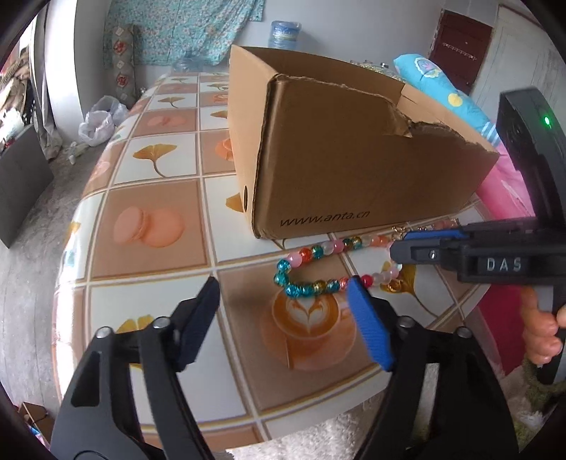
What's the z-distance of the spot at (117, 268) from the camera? Approximately 11.8 centimeters.
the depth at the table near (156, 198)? The camera is 16.4 centimeters from the table near (156, 198).
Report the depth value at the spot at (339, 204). About 14.0 centimeters from the camera.
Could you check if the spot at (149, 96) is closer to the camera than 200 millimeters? no
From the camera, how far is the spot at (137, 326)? Approximately 9.9 centimeters.
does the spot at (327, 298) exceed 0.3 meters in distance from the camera no
